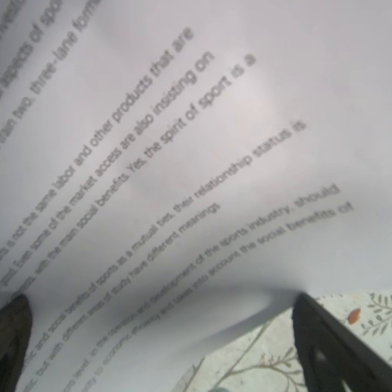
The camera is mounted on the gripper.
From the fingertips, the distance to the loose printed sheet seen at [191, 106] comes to 0.069 meters.
